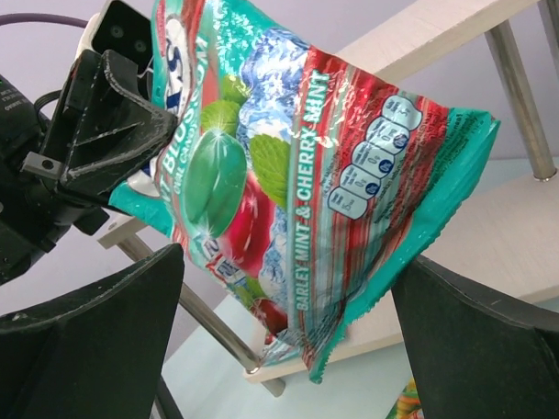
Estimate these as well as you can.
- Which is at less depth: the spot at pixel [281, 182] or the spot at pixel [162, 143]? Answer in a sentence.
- In the depth comparison of the spot at pixel [281, 182] and the spot at pixel [162, 143], the closer one is the spot at pixel [281, 182].
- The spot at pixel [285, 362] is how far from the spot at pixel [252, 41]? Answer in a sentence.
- The distance from the spot at pixel [252, 41] to the spot at pixel [285, 362] is 443 millimetres.
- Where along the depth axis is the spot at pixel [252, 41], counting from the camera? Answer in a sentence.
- The spot at pixel [252, 41] is at a depth of 128 millimetres.
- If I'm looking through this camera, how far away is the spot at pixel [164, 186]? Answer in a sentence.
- The spot at pixel [164, 186] has a depth from the camera of 174 millimetres.
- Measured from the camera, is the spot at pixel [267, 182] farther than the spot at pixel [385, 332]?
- no
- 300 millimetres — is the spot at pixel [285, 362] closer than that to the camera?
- no
